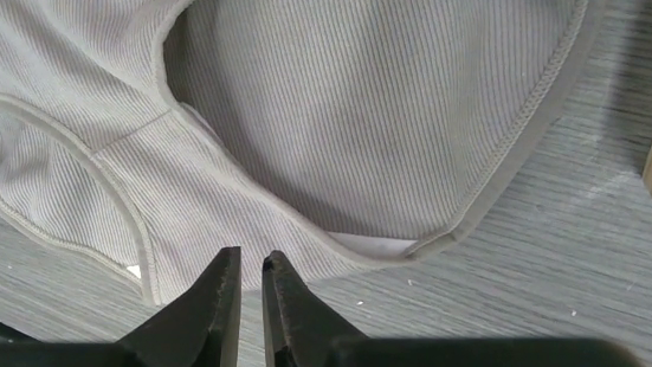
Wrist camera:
<question>How far past the fingertips, in the pointing direction, is the grey cloth at (370, 49) in millimeters? Return JSON.</question>
<answer>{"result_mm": 67}</answer>
<question>Is the grey cloth at (370, 49) further left than the gripper is? Return JSON.</question>
<answer>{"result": false}</answer>
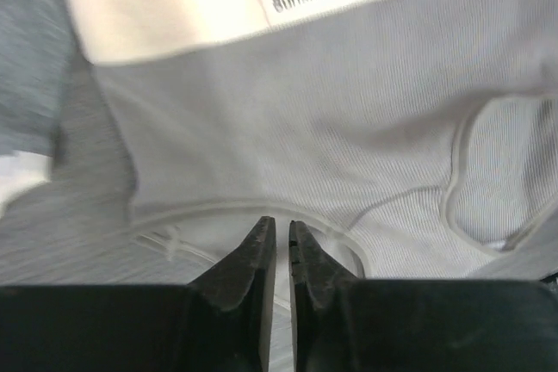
<question>How far past the fingertips, in the pointing direction, is the underwear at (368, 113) in millimeters? Return JSON.</question>
<answer>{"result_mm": 87}</answer>
<question>Is the underwear further left than the gripper is? Return JSON.</question>
<answer>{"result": false}</answer>
